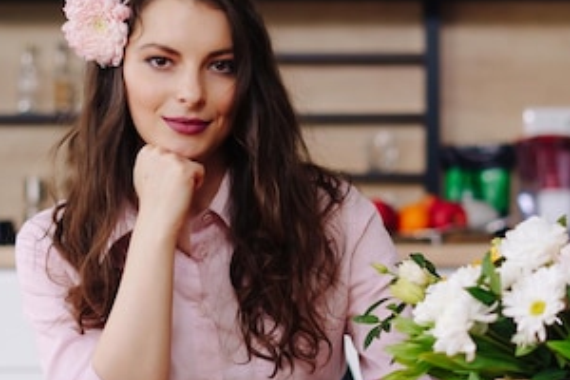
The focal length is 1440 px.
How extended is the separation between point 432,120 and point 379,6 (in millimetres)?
337

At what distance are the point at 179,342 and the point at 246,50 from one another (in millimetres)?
376

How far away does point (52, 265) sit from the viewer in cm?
177

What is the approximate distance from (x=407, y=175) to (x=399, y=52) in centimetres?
33

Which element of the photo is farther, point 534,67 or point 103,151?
point 534,67

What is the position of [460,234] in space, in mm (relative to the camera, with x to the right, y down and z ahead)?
(421, 107, 3444)

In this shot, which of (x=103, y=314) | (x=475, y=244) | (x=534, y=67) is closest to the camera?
(x=103, y=314)

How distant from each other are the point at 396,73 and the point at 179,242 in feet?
6.71

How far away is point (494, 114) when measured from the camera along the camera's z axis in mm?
3828

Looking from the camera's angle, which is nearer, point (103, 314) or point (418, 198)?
point (103, 314)

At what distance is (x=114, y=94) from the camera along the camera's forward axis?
1.82 meters

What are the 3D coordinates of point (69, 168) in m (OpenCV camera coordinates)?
(-0.30, -0.03, 2.00)

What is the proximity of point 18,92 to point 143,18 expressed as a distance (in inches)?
84.8

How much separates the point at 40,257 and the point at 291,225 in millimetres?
317

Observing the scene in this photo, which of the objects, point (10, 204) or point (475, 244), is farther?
point (10, 204)

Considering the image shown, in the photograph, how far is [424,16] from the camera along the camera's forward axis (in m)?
3.79

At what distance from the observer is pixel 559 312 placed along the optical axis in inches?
47.7

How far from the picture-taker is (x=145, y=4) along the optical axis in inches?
69.6

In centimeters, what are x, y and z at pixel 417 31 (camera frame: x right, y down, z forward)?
(35, -42, 381)

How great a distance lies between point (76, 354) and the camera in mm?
1696

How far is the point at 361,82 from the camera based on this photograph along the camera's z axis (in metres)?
3.81

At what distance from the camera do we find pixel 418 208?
3.48 meters

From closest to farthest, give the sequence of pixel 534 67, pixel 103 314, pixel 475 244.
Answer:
pixel 103 314 < pixel 475 244 < pixel 534 67
